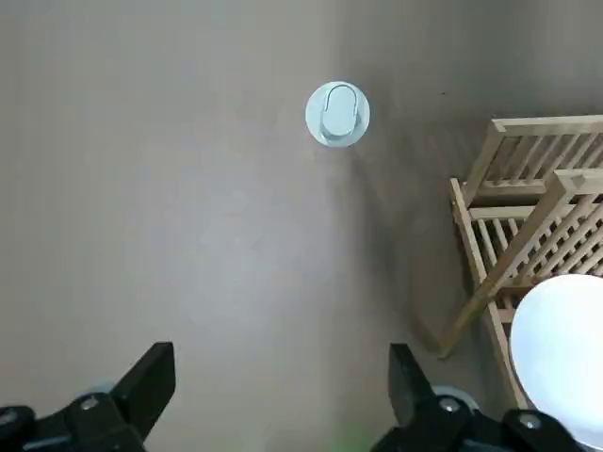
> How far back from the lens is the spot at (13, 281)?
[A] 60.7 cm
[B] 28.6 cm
[A]
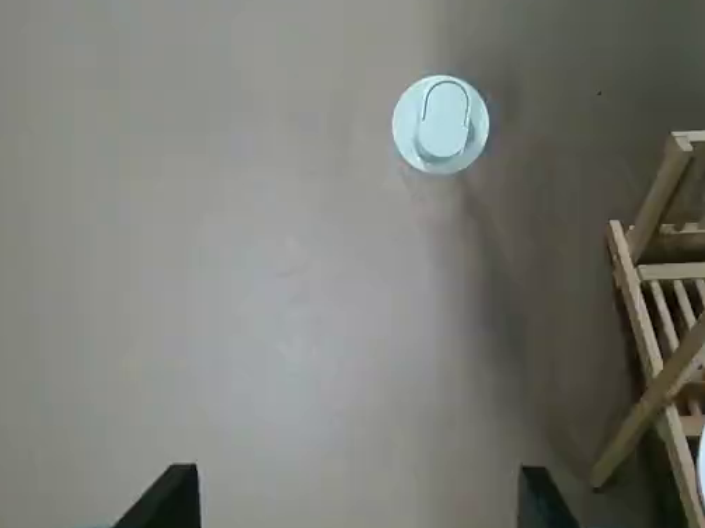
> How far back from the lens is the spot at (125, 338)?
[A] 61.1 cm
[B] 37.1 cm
[A]
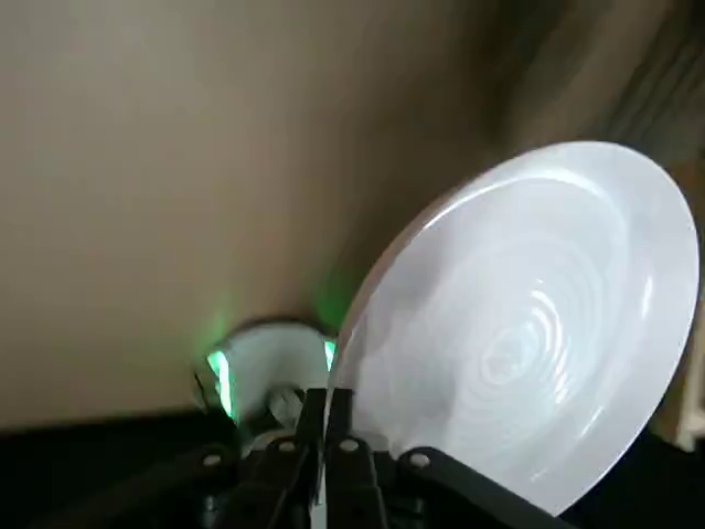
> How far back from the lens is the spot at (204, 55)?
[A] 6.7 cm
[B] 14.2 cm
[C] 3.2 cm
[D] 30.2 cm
[D]
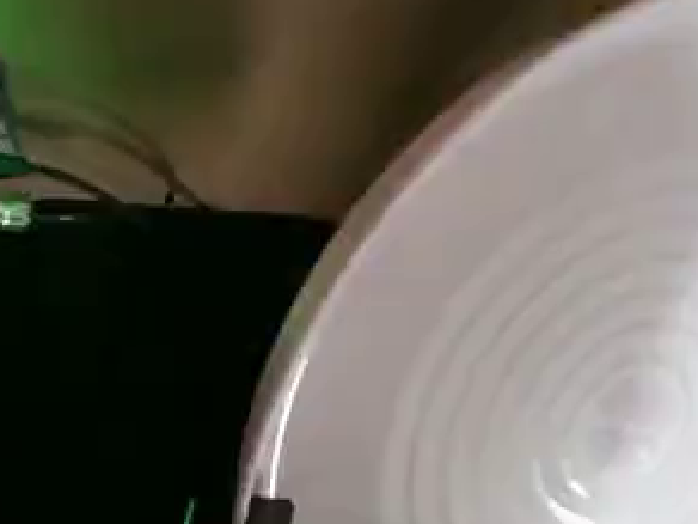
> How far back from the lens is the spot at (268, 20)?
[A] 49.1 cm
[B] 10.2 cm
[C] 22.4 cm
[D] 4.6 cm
[A]
